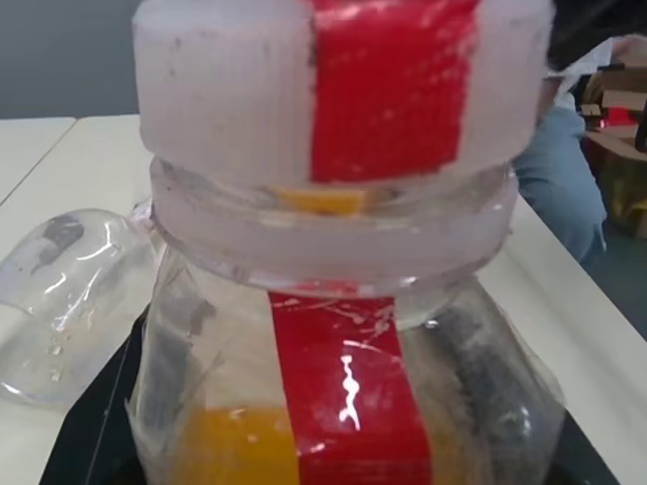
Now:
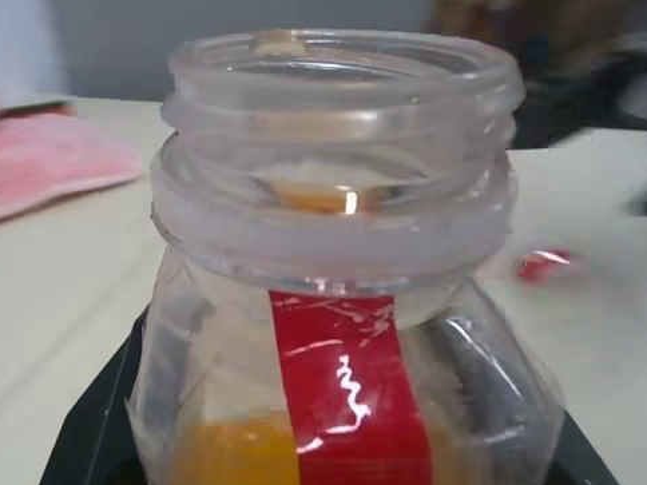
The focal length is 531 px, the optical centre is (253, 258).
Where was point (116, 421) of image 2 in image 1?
on the gripper
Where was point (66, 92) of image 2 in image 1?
out of view
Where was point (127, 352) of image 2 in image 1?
on the gripper
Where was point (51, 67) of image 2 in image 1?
out of view
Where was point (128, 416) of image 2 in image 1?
on the gripper
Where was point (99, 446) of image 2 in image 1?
on the gripper
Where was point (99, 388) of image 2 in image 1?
on the gripper
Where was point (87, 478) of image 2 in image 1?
on the gripper
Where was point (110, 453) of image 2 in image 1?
on the gripper
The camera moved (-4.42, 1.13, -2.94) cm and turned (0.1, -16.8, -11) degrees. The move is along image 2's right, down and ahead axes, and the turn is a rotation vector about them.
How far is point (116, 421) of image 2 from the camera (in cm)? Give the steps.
Same point in image 1: it moves with the camera, so can't triangulate
Depth: about 6.6 cm
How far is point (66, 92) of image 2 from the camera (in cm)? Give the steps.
Same point in image 1: out of view, so can't triangulate
Depth: about 83.7 cm
